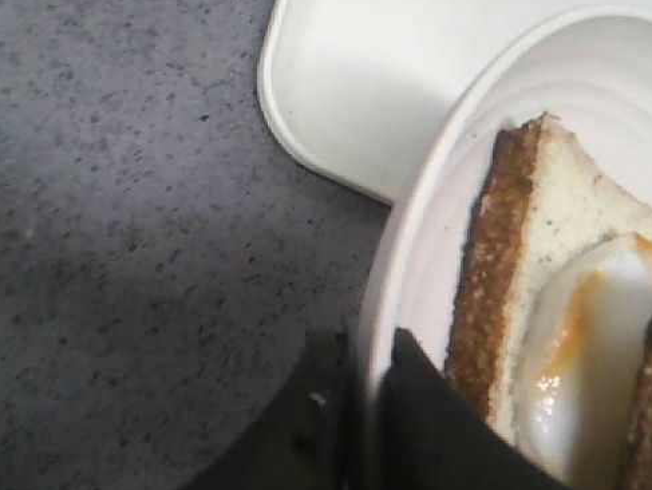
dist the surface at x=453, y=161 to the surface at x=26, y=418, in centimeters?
13.3

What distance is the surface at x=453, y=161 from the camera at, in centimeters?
15.3

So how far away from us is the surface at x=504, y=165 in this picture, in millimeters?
157

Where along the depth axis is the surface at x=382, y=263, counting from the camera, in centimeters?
11.5

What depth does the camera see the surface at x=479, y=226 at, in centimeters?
15.6

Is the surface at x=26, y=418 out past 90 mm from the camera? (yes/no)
yes

